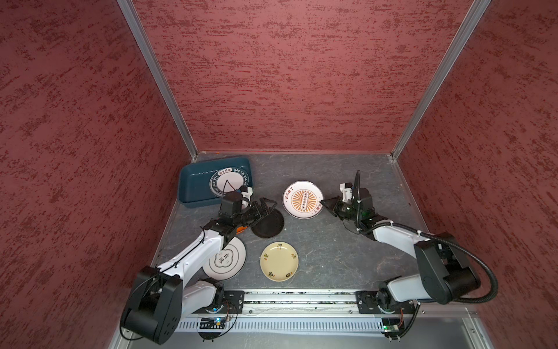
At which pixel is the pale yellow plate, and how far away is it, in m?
(279, 261), 0.847 m
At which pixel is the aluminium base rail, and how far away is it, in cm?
(257, 302), 76.4 cm
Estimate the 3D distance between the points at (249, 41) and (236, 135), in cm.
49.4
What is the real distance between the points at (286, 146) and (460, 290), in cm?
97.7
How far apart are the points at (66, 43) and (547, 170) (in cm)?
128.5
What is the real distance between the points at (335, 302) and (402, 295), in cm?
25.1
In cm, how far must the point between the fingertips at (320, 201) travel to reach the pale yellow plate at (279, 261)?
29.5
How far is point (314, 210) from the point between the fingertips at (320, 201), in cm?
5.0
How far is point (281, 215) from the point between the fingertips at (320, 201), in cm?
20.1
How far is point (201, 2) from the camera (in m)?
0.727
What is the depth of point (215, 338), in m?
0.688
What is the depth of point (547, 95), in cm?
55.3
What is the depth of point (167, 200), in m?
1.005
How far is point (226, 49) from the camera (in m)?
0.842
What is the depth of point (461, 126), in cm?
82.0
